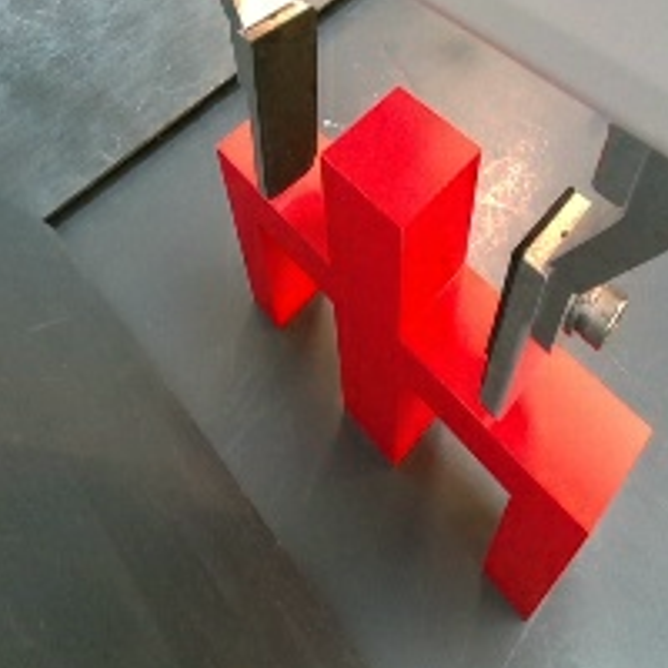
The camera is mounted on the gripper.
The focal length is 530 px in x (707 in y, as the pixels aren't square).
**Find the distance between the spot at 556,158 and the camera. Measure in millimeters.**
275

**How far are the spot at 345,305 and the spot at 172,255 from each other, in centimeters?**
12.8

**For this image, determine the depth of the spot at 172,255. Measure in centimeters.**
26.4

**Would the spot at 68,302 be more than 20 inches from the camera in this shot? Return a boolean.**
False

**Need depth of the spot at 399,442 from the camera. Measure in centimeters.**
19.2

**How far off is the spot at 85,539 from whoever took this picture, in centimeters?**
14.1

